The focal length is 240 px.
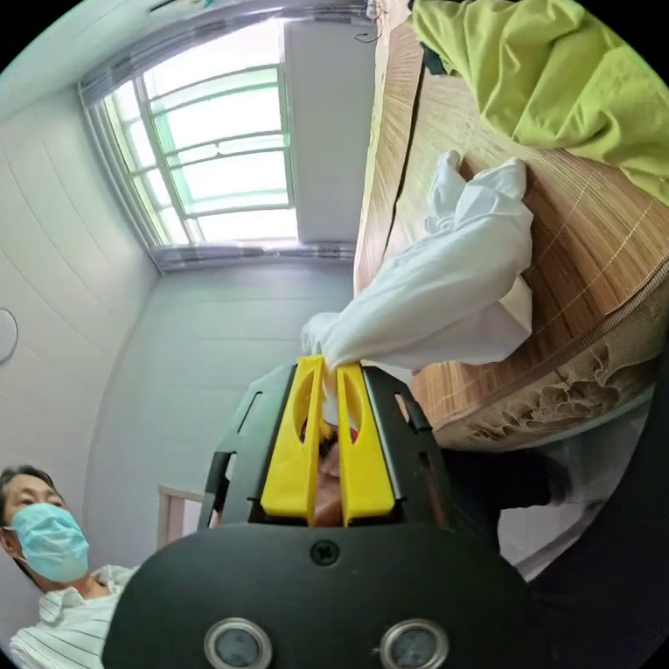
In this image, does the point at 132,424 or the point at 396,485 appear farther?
the point at 132,424

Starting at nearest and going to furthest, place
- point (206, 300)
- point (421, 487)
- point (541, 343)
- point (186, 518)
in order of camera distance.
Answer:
point (421, 487) < point (541, 343) < point (186, 518) < point (206, 300)

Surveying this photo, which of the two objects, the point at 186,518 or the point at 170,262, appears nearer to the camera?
the point at 186,518

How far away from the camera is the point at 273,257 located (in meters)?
2.867

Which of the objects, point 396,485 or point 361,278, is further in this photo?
point 361,278

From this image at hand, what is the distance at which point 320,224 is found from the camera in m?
2.561

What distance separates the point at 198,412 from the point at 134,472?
92.9 cm

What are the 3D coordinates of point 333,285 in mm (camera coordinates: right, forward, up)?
(-9, 2858, 581)

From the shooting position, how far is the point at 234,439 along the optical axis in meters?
0.072

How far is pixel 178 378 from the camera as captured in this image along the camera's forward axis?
213.1 centimetres

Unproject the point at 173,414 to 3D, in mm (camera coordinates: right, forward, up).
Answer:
(-1541, 1921, -719)

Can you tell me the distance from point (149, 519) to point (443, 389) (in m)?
2.569

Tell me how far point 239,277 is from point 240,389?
1.480 m

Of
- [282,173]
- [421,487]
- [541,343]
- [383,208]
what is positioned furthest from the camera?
[282,173]

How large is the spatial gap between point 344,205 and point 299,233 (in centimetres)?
62.0

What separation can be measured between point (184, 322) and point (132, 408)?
44.36 inches

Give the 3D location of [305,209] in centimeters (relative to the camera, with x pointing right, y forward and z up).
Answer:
(-29.7, 241.1, 132.9)

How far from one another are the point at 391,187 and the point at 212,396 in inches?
84.64

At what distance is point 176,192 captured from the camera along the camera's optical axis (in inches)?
84.38

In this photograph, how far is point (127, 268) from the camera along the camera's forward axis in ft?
7.561

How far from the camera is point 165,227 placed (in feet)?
8.508

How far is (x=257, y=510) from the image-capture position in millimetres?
53

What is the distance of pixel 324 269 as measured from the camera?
298.6 centimetres
